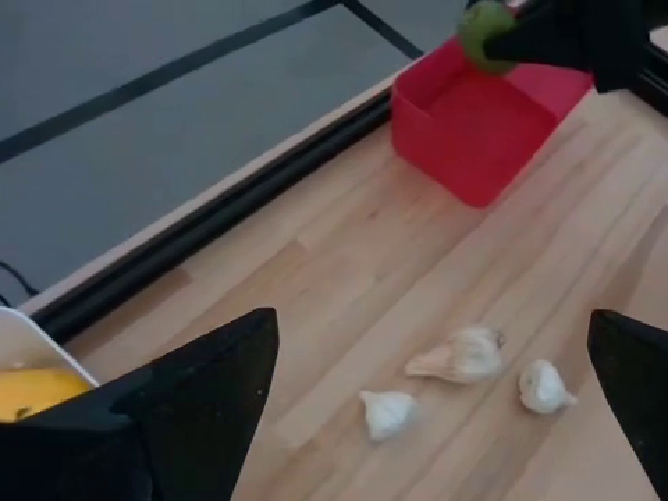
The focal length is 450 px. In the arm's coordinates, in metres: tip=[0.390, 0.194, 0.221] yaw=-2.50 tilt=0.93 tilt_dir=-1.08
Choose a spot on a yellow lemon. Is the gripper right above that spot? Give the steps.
Yellow lemon: at (11, 395)
Where the gripper would land: (350, 460)
Gap right in the picture ≈ -0.178 m
Gap up in the picture ≈ 0.017 m
Picture right, in the arm's axes = (cos(yaw), sin(yaw)) = (cos(-2.50), sin(-2.50)) = (-0.801, -0.598)
Picture up, in the arm's axes = (-sin(yaw), cos(yaw)) = (0.598, -0.801)
Move = gap right · picture right + gap up · picture up = -0.178 · (-0.801, -0.598) + 0.017 · (0.598, -0.801) = (0.153, 0.093) m
Goal = tip + move = (0.390, 0.194) + (0.153, 0.093) = (0.543, 0.287) m
Distance to move = √(0.153² + 0.093²) = 0.179 m
Lined up (within 0.02 m)? 0.179 ≥ 0.02, so no
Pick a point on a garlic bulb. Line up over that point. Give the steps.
Garlic bulb: at (462, 361)
Where the gripper would land: (350, 460)
Gap right in the picture ≈ 0.067 m
Gap up in the picture ≈ 0.058 m
Picture right, in the arm's axes = (cos(yaw), sin(yaw)) = (cos(-2.50), sin(-2.50)) = (-0.801, -0.598)
Picture up, in the arm's axes = (-sin(yaw), cos(yaw)) = (0.598, -0.801)
Move = gap right · picture right + gap up · picture up = 0.067 · (-0.801, -0.598) + 0.058 · (0.598, -0.801) = (-0.019, -0.087) m
Goal = tip + move = (0.390, 0.194) + (-0.019, -0.087) = (0.371, 0.107) m
Distance to move = √((-0.019)² + (-0.087)²) = 0.089 m
Lined up already (within 0.02 m)? 0.089 ≥ 0.02, so no
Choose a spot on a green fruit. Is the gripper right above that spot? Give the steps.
Green fruit: at (490, 25)
Where the gripper would land: (350, 460)
Gap right in the picture ≈ 0.070 m
Gap up in the picture ≈ 0.269 m
Picture right, in the arm's axes = (cos(yaw), sin(yaw)) = (cos(-2.50), sin(-2.50)) = (-0.801, -0.598)
Picture up, in the arm's axes = (-sin(yaw), cos(yaw)) = (0.598, -0.801)
Move = gap right · picture right + gap up · picture up = 0.070 · (-0.801, -0.598) + 0.269 · (0.598, -0.801) = (0.105, -0.257) m
Goal = tip + move = (0.390, 0.194) + (0.105, -0.257) = (0.495, -0.063) m
Distance to move = √(0.105² + (-0.257)²) = 0.278 m
Lined up (within 0.02 m)? 0.278 ≥ 0.02, so no
